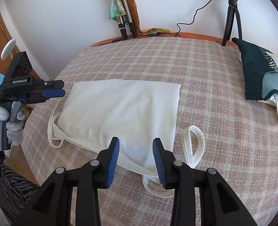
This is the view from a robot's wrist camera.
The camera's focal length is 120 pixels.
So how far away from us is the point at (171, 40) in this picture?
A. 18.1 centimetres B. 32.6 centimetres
B
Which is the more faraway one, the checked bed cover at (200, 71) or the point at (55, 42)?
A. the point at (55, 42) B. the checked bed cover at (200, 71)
A
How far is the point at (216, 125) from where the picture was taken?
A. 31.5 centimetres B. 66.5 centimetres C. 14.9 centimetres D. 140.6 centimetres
C
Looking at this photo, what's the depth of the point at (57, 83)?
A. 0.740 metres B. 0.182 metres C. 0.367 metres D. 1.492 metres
B
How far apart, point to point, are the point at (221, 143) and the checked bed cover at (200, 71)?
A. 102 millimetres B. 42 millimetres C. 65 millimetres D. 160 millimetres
D
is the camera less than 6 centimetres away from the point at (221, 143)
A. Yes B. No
B
